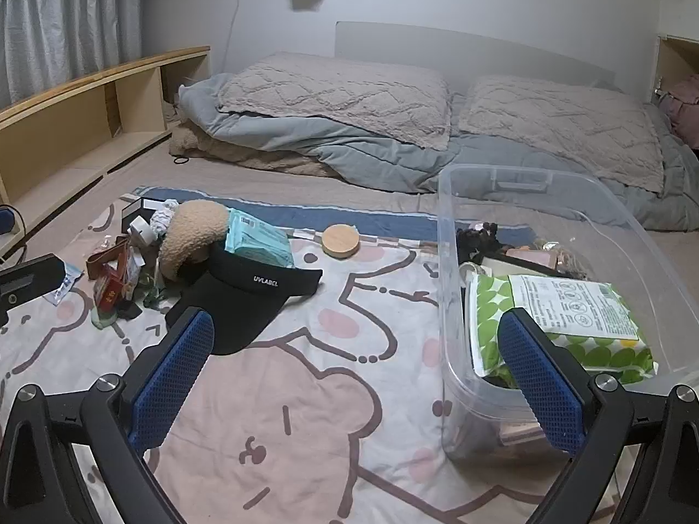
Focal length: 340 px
- If the round wooden lid at [341, 240] were moved to exactly where the green dotted wipes pack at [583, 316] is, would it look smaller in the photo? Return JSON.
- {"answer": "no"}
- In Hebrew reading order, which of the round wooden lid at [341, 240] or the green dotted wipes pack at [583, 316] would be read first? Return JSON.
- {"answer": "the green dotted wipes pack"}
- From the camera's view, to catch the round wooden lid at [341, 240] before it topples sideways into the green dotted wipes pack at [583, 316], put the support on its left or right side? Return JSON.
- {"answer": "right"}
